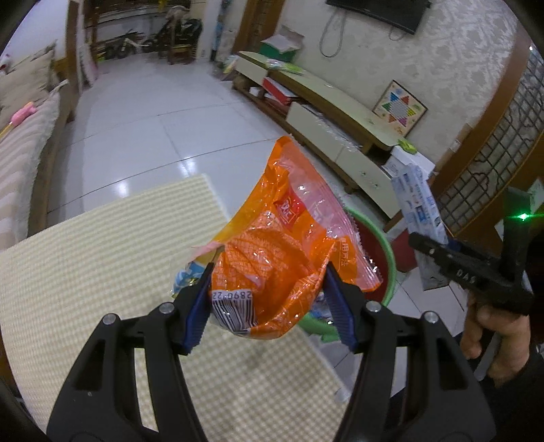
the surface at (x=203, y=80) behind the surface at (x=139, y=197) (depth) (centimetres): 147
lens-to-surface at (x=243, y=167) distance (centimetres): 108
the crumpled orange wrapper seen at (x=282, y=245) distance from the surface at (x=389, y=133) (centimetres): 123
